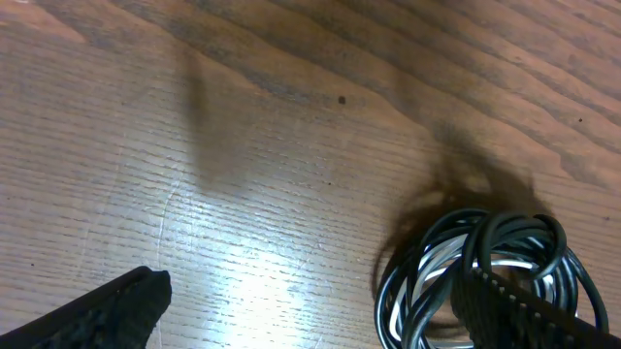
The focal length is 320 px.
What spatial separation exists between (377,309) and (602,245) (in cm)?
15.0

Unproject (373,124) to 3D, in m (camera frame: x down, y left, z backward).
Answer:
(-0.025, -0.029, -0.155)

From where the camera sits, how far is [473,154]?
166mm

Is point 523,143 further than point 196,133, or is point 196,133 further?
point 523,143

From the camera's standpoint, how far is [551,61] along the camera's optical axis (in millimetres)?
159

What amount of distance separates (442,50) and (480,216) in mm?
85

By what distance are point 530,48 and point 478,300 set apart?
134 millimetres

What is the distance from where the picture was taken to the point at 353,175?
160mm

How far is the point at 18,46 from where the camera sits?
0.127 m

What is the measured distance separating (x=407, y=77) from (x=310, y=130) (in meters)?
0.053

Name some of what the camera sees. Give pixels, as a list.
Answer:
- cables [437, 282]

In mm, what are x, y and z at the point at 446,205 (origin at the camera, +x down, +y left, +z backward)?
(16, -73, -172)

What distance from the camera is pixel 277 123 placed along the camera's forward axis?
149 millimetres

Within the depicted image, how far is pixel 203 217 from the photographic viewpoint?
15.5 centimetres

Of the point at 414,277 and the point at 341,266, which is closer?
the point at 414,277

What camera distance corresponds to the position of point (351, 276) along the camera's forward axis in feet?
0.574

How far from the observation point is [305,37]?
140 mm
